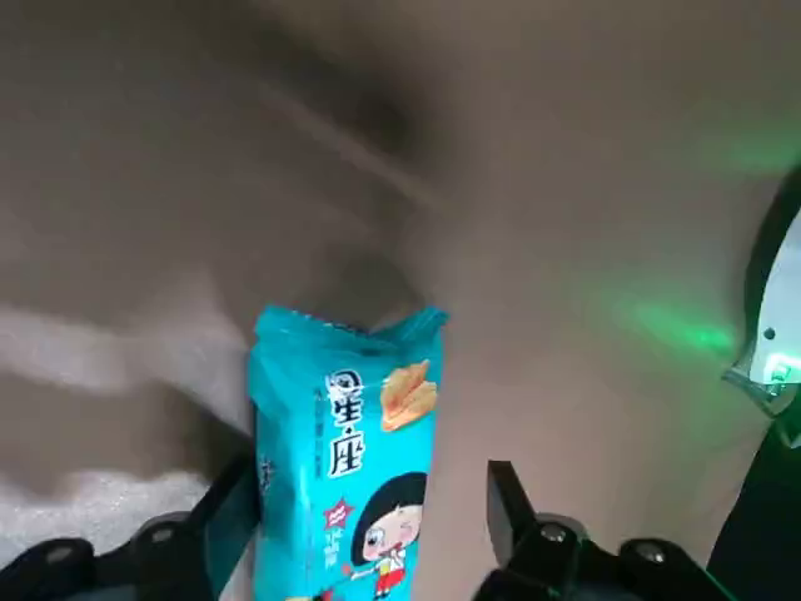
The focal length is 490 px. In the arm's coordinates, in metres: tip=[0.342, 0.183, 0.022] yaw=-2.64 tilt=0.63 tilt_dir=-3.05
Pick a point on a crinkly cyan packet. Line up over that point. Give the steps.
Crinkly cyan packet: pixel (347, 452)
Going straight down, the gripper lands at: (375, 472)
Gap right in the picture ≈ -0.015 m
Gap up in the picture ≈ 0.022 m
Picture right, in the arm's axes = (cos(yaw), sin(yaw)) = (cos(-2.64), sin(-2.64)) = (-0.877, -0.481)
Picture up, in the arm's axes = (-sin(yaw), cos(yaw)) = (0.481, -0.877)
Move = gap right × picture right + gap up × picture up = -0.015 × (-0.877, -0.481) + 0.022 × (0.481, -0.877) = (0.024, -0.012) m
Goal = tip + move = (0.342, 0.183) + (0.024, -0.012) = (0.366, 0.171) m
Length of the move = √(0.024² + (-0.012)²) = 0.027 m
Lined up before the move (within 0.02 m)? 0.027 ≥ 0.02, so no
